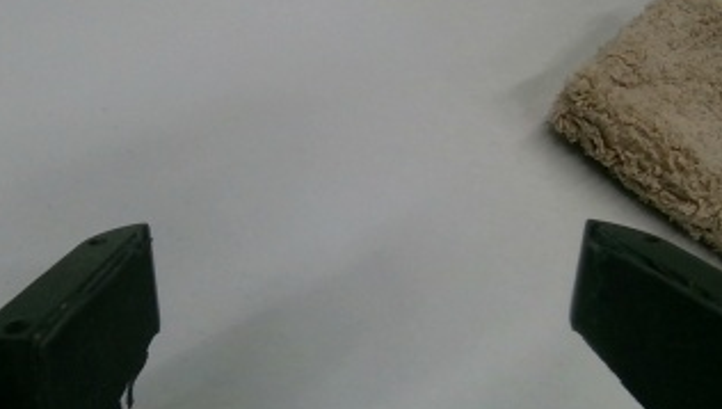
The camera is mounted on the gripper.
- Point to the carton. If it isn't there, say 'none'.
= none
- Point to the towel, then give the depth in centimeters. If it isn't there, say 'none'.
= x=695, y=138, 19.4 cm
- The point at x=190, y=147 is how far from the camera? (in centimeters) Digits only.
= 16.5
